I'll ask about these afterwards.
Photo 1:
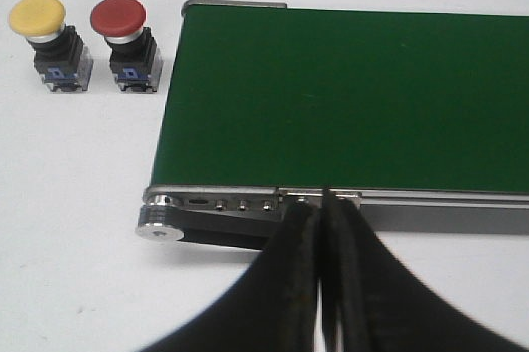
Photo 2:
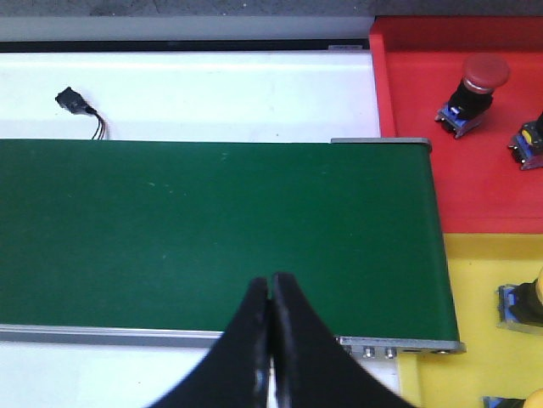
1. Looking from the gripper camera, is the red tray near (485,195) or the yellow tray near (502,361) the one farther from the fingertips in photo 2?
red tray
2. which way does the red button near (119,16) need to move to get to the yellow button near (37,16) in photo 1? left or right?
left
